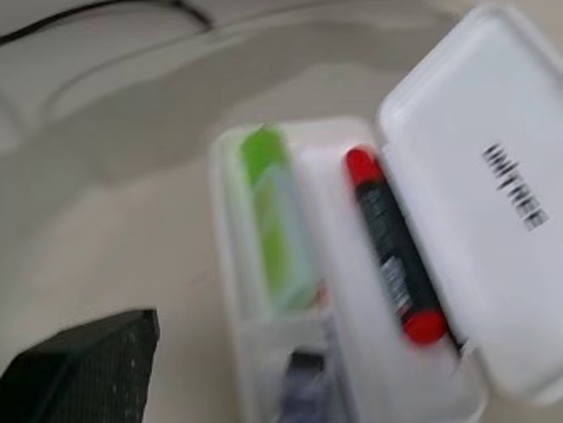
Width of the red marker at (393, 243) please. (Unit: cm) It measures about 1.7 centimetres.
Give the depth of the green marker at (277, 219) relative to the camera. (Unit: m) It's about 0.275 metres away.
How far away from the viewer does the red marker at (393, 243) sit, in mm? That's 276 millimetres.
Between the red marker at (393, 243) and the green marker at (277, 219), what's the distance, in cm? 4.9 centimetres or so.
